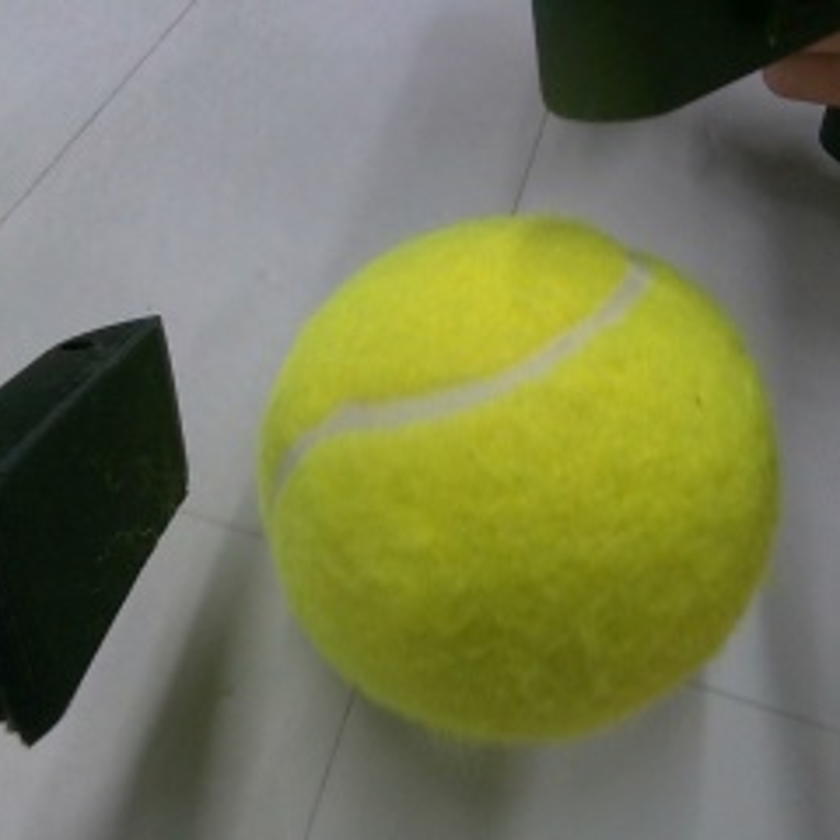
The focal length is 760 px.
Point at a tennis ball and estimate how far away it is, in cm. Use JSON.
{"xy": [516, 463], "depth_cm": 7.2}
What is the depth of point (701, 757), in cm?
12.3
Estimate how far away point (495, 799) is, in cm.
11.3
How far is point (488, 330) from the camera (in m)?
0.076
